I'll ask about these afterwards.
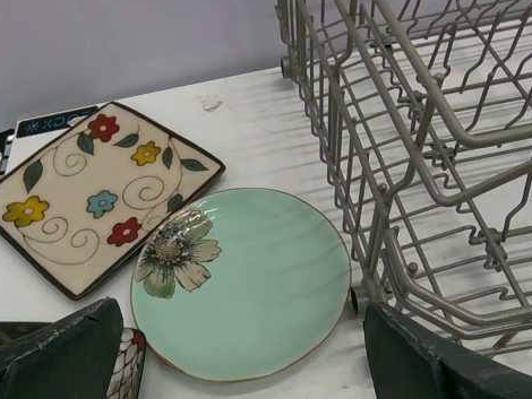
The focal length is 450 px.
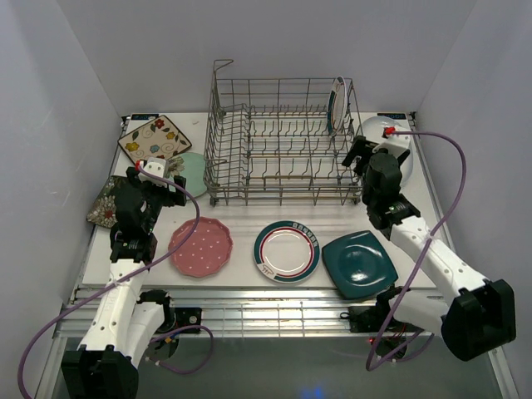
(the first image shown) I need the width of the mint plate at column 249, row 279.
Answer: Around 7.7 inches.
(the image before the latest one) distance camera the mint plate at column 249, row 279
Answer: Around 16.2 inches.
